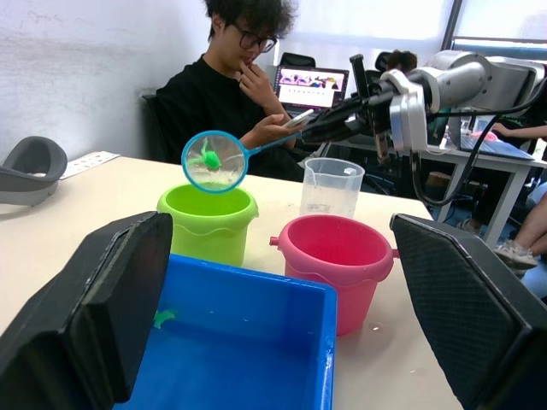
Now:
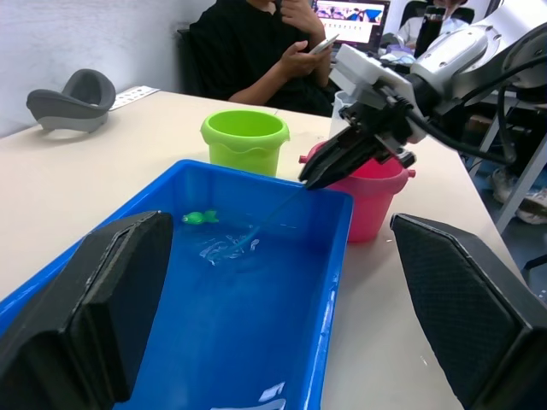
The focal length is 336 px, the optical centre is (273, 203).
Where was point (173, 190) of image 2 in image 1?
hidden
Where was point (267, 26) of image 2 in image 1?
[233, 92]
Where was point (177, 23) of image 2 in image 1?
[142, 89]
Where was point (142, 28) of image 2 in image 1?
[103, 94]
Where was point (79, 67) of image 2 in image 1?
[27, 134]
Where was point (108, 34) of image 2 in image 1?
[64, 100]
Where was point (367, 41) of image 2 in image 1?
[330, 105]
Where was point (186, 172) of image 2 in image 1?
hidden
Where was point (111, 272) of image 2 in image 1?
on the gripper
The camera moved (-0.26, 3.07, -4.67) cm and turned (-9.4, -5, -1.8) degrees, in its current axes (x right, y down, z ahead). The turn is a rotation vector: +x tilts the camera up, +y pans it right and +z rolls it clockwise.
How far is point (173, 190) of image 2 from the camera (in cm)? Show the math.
In image 1: hidden, so can't triangulate
Estimated depth ≈ 33.7 cm
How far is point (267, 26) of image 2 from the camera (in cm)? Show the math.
In image 1: (233, 92)
Lens distortion: small
Without the rotation = (233, 92) rotated by (9.4, 5, 1.8) degrees = (265, 27)
Parallax in x = 265 − 267 = -2 px, too small to triangulate
Estimated depth ≈ 95.1 cm
